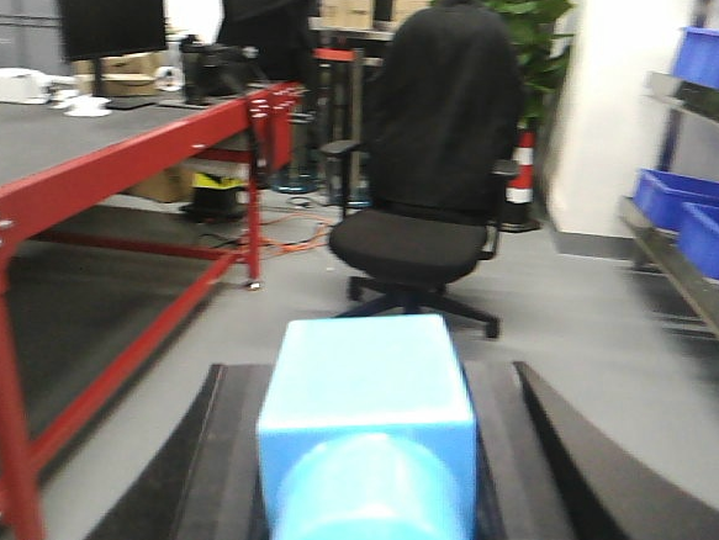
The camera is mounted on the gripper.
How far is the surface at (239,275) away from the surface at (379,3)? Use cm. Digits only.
170.1
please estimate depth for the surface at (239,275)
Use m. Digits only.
2.541
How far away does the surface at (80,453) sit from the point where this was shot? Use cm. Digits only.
158.1
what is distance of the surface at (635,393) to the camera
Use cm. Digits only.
192.0
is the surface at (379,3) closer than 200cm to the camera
No.
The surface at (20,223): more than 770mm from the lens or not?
Yes.
